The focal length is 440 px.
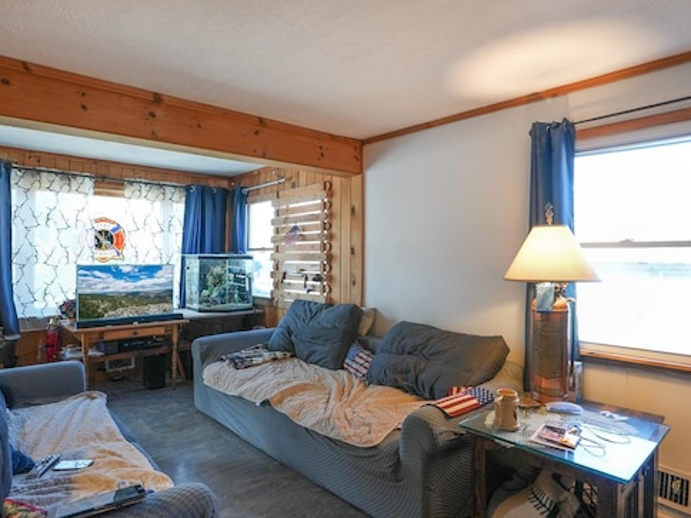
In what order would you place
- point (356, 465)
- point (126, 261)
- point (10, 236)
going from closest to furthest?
1. point (356, 465)
2. point (10, 236)
3. point (126, 261)

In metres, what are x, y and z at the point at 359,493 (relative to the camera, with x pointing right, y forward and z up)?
(0.07, 2.23, -1.19)

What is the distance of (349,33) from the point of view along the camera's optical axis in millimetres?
1934

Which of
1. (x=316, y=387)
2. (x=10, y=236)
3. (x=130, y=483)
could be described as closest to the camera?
(x=130, y=483)

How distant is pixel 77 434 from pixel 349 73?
231 centimetres

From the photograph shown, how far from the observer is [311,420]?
242 centimetres

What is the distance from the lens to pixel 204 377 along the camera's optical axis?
339 cm

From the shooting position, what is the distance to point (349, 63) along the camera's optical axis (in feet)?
7.36

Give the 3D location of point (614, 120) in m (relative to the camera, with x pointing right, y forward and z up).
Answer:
(1.44, 2.40, 0.74)

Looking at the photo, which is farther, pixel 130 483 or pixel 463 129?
pixel 463 129

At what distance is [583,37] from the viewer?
202 cm

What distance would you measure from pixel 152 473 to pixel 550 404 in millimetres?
1766

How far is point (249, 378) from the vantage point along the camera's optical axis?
10.0ft

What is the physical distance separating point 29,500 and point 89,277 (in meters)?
2.80

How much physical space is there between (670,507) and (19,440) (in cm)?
318

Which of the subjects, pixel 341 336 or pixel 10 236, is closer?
pixel 341 336

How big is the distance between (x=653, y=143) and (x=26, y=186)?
502cm

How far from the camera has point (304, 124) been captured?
131 inches

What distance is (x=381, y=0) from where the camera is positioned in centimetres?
169

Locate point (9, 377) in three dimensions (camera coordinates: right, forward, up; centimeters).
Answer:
(-202, 254, -71)

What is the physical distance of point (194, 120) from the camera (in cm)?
281

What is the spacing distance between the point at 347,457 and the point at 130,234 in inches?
147
